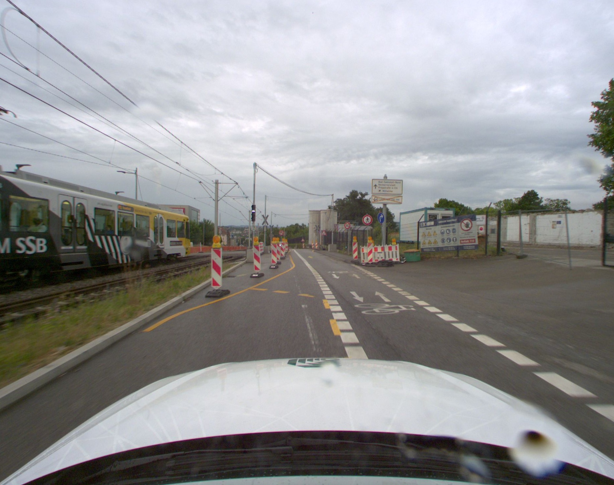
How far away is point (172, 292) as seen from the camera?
8.62m

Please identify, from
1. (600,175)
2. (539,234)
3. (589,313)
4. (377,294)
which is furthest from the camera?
(600,175)

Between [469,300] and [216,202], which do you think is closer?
[469,300]

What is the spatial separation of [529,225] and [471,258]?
17.4 meters

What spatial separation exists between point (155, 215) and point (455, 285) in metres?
16.8

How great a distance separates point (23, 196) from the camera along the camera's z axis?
398 inches

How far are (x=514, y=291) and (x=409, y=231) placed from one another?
2099 centimetres

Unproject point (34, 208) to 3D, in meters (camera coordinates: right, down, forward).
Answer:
(-11.03, -1.36, 12.97)

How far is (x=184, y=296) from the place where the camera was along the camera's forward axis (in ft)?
26.7

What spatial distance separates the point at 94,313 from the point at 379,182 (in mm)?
16123

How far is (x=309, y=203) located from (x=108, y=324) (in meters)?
72.4

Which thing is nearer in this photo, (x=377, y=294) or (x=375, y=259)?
(x=377, y=294)

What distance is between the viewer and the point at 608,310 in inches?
235

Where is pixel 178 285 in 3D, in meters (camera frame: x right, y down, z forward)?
(-3.77, 1.24, 9.42)

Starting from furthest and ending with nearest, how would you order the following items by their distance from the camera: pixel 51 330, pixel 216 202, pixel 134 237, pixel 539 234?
pixel 216 202
pixel 539 234
pixel 134 237
pixel 51 330

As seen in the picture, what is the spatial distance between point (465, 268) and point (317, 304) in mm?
8019

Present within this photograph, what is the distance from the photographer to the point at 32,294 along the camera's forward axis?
32.0ft

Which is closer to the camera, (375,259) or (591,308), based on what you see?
(591,308)

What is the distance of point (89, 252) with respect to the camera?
13.1m

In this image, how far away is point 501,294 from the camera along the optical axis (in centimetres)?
797

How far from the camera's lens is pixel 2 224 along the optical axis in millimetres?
9417

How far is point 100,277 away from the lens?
14260mm

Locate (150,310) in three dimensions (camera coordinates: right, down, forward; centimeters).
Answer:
(-307, 132, 629)
